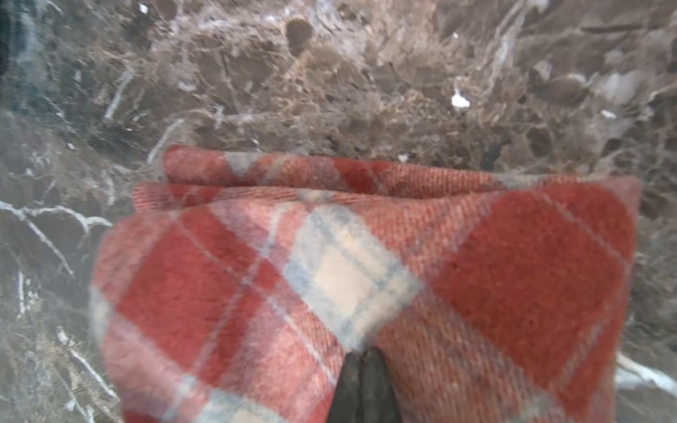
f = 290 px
shallower of the point at (23, 354) and the point at (80, 334): the point at (80, 334)
the point at (36, 297) camera distance: 28.4 cm
line length the point at (432, 17) to the point at (150, 6): 18.0 cm
the point at (432, 17) distance to camera: 11.4 cm
farther object (the point at (150, 6) | the point at (620, 27)): the point at (150, 6)
dist the point at (620, 27) to the point at (23, 354): 48.4 cm
camera range to the point at (524, 173): 10.3 cm
